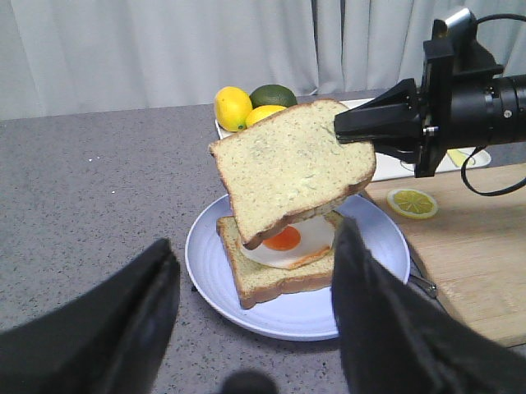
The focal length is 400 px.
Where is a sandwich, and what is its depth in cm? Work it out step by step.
Location: (285, 170)
Endpoints: (274, 114), (322, 287)
Apparent size = sqrt((322 - 274)^2 + (287 - 114)^2) = 180 px
Actual size: about 17.3 cm
Depth = focal length * actual size / apparent size = 400 * 17.3 / 180 = 38.4 cm
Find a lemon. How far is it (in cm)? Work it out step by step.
Location: (415, 204)
Endpoints: (388, 203), (436, 203)
Apparent size = 436 - 388 = 48 px
Actual size: about 5.8 cm
Depth = focal length * actual size / apparent size = 400 * 5.8 / 48 = 48.3 cm
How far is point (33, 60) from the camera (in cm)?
67.2
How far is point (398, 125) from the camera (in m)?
0.34
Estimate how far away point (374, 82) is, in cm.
86.0
